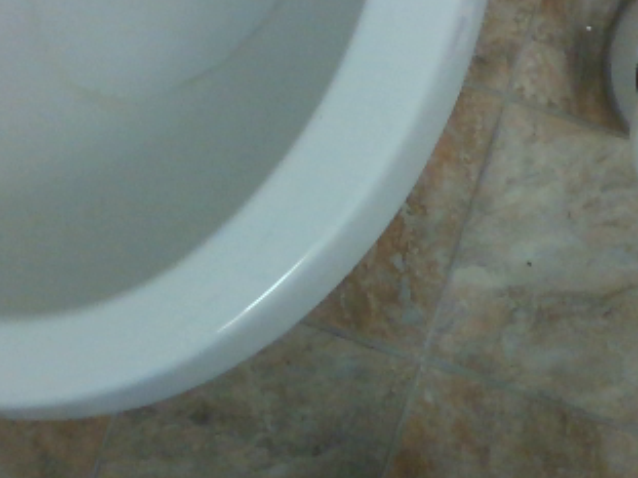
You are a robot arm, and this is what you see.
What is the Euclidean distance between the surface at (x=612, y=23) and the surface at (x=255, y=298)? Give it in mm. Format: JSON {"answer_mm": 484}
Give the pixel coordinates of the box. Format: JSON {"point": null}
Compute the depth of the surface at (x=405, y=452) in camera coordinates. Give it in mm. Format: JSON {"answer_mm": 857}
